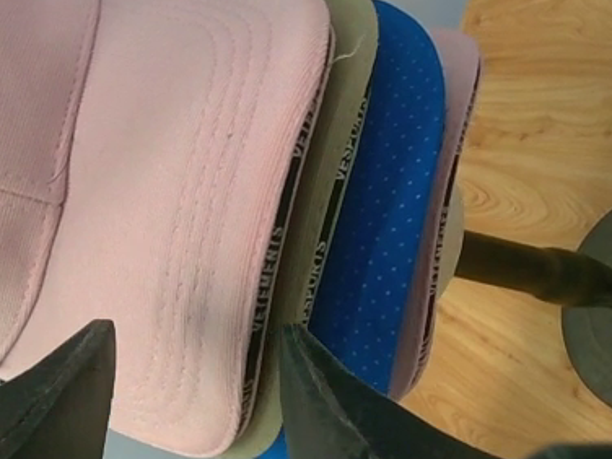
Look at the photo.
### Along the line the hand is pointing, how far ahead of the fingertips does the pink brim at pixel x=196, y=259 lie? Tell me briefly.
About 19 millimeters.

